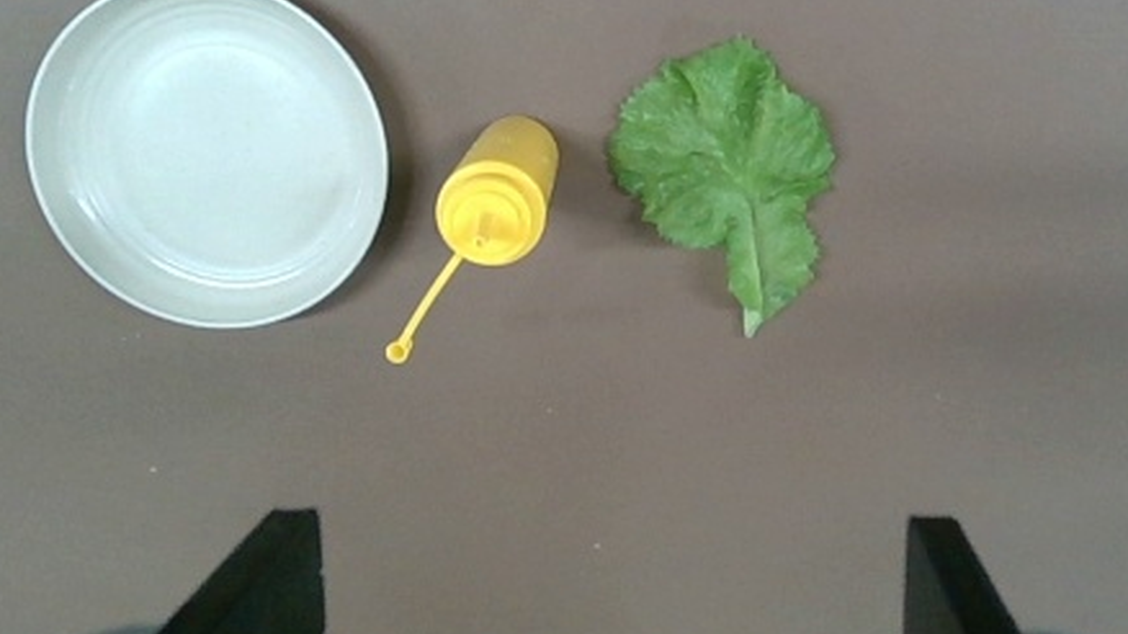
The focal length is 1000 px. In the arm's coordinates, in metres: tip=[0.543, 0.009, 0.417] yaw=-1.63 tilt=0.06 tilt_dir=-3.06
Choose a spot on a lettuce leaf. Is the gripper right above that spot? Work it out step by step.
Lettuce leaf: pixel (727, 166)
Where the gripper would land: (655, 158)
Offset right in the picture ~ 0.039 m
Offset up in the picture ~ -0.005 m
Picture right, in the arm's axes = (cos(yaw), sin(yaw)) = (cos(-1.63), sin(-1.63)) = (-0.059, -0.998)
Picture up, in the arm's axes = (-sin(yaw), cos(yaw)) = (0.998, -0.059)
Move = offset right * picture right + offset up * picture up = 0.039 * (-0.059, -0.998) + (-0.005) * (0.998, -0.059) = (-0.007, -0.039) m
New position = tip + move = (0.543, 0.009) + (-0.007, -0.039) = (0.536, -0.030) m
Length of the move = sqrt((-0.007)**2 + (-0.039)**2) = 0.040 m
Lined up (within 0.02 m)? 0.040 >= 0.02, so no
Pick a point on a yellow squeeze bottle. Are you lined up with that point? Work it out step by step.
Yellow squeeze bottle: pixel (498, 194)
Where the gripper would land: (655, 158)
Offset right in the picture ~ -0.066 m
Offset up in the picture ~ 0.004 m
Picture right, in the arm's axes = (cos(yaw), sin(yaw)) = (cos(-1.63), sin(-1.63)) = (-0.059, -0.998)
Picture up, in the arm's axes = (-sin(yaw), cos(yaw)) = (0.998, -0.059)
Move = offset right * picture right + offset up * picture up = -0.066 * (-0.059, -0.998) + 0.004 * (0.998, -0.059) = (0.008, 0.066) m
New position = tip + move = (0.543, 0.009) + (0.008, 0.066) = (0.551, 0.075) m
Length of the move = sqrt(0.008**2 + 0.066**2) = 0.066 m
Lined up (within 0.02 m)? 0.066 >= 0.02, so no
